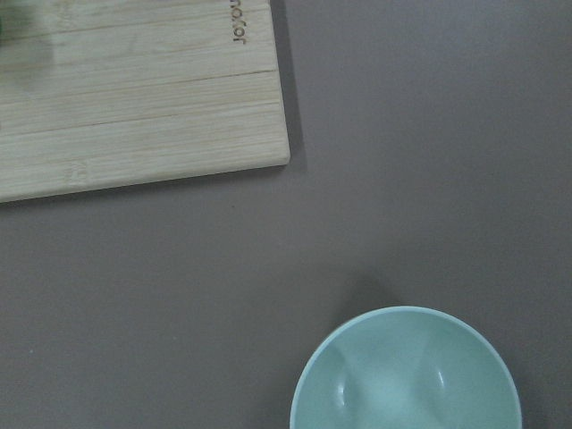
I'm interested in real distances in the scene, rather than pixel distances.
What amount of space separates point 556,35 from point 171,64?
11.33 inches

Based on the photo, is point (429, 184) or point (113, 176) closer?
point (113, 176)

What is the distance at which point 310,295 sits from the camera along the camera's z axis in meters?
0.296

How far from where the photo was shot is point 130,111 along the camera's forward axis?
0.283 meters

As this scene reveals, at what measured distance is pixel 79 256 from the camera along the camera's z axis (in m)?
0.292

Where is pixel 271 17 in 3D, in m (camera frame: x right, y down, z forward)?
(-0.011, -0.141, 0.293)

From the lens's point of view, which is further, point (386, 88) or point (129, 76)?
point (386, 88)

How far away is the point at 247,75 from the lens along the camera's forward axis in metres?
0.287

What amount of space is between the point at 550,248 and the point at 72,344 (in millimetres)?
349

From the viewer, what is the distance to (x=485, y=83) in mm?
309

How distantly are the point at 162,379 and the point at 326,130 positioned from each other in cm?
21.1

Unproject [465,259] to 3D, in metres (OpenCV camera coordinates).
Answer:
(0.130, 0.031, 0.301)

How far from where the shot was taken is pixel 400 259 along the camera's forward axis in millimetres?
300

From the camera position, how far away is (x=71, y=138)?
0.921 ft

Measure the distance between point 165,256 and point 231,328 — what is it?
0.069 metres

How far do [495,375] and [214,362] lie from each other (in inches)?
7.19

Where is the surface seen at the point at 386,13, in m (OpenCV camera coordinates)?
(0.075, -0.151, 0.309)

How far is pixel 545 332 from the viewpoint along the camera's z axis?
30.1 centimetres

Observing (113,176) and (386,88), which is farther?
(386,88)

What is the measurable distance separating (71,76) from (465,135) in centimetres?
28.1

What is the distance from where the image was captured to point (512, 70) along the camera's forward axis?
310 mm
